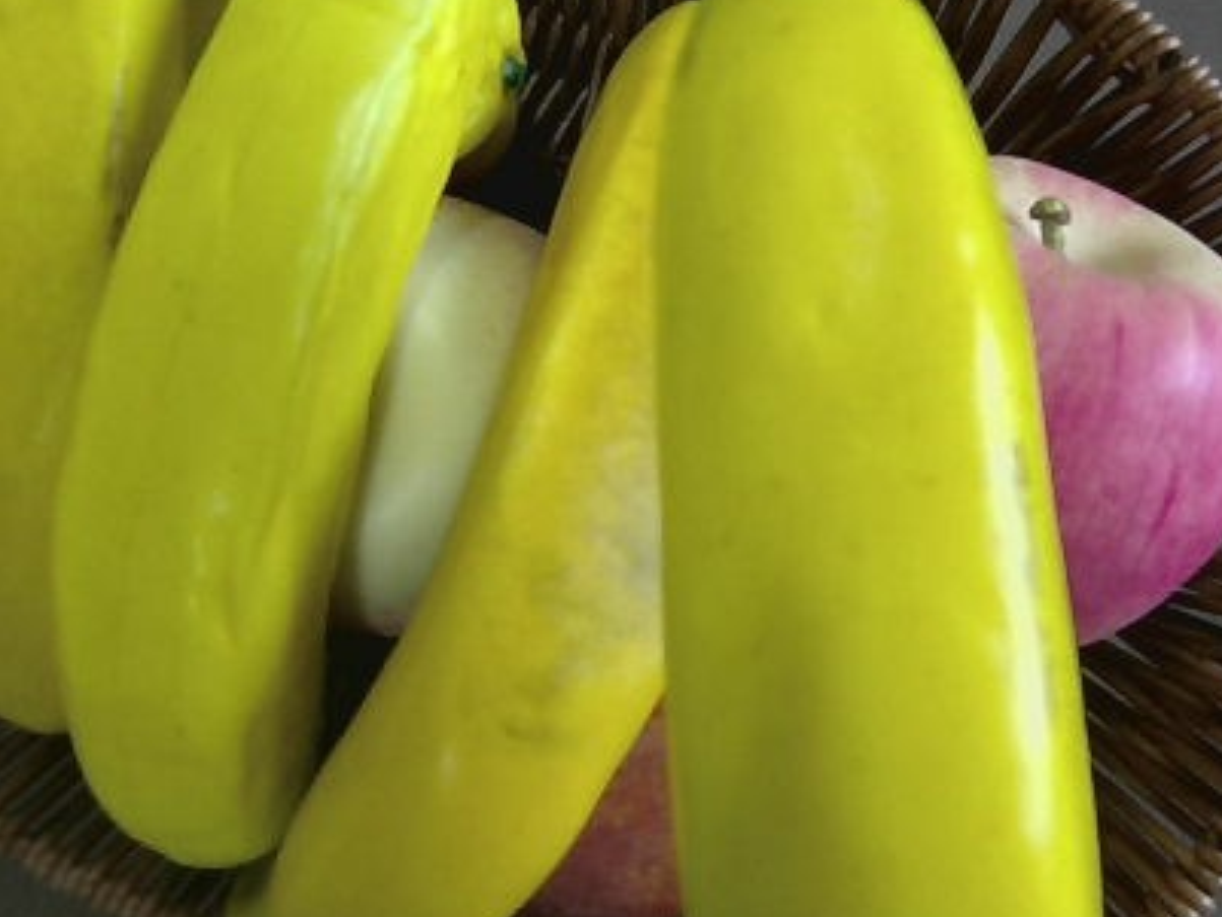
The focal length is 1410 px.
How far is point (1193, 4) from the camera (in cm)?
29.6
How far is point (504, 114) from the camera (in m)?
0.27
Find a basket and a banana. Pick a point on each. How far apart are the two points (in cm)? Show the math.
Basket: at (1205, 696), depth ≈ 25.2 cm
Banana: at (358, 50), depth ≈ 20.2 cm
Difference across the image ≈ 17.2 cm
Depth difference = 25.2 − 20.2 = 5.0 cm
Total distance = √(difference across the image² + depth difference²) = √(17.2² + 5.0²) = 17.9 cm
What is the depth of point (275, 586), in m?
0.20
